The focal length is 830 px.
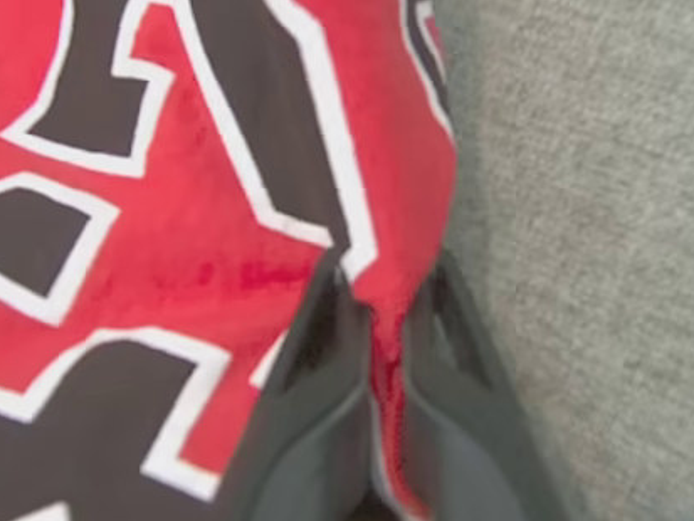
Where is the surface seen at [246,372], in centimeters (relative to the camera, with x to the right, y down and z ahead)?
(-1.2, 1.3, 9.7)

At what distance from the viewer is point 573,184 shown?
10.9 centimetres

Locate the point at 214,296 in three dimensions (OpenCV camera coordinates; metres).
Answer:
(-0.016, 0.004, 0.102)

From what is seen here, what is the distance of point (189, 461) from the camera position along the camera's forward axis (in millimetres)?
91

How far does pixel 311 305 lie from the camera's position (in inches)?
3.49

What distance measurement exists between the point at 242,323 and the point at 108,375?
0.016 meters

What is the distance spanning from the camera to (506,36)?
117 millimetres

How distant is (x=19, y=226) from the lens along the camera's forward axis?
10.7 cm

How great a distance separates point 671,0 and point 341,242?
0.189 feet

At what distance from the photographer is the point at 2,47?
0.127m

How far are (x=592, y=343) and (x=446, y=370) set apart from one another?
3.0 cm

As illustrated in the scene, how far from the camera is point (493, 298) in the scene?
4.29 inches

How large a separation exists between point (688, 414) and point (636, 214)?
2.5 centimetres

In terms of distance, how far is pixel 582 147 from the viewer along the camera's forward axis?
109mm

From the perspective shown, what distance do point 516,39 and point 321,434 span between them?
68 millimetres

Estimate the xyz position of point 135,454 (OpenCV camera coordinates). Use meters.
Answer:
(-0.023, 0.021, 0.093)

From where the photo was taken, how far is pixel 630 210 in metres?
0.105
